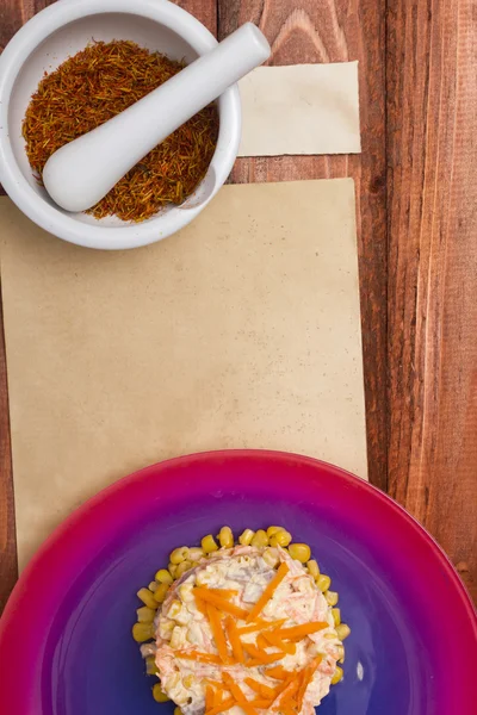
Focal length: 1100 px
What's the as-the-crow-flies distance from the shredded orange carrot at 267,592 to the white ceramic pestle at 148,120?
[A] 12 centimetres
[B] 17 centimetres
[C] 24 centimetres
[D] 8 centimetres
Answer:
C
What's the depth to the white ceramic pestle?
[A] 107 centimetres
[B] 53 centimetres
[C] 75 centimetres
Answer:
B
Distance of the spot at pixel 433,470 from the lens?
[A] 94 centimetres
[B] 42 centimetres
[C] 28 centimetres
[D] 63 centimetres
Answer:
D
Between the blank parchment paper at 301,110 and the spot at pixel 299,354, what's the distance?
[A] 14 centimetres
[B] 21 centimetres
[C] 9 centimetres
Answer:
A
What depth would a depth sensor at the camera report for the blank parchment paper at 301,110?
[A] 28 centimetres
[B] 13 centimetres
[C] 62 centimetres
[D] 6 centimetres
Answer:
C
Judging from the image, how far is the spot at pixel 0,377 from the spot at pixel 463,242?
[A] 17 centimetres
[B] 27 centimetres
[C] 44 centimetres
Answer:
B
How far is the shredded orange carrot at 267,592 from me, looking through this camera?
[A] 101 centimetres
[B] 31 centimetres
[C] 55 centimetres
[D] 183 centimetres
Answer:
C
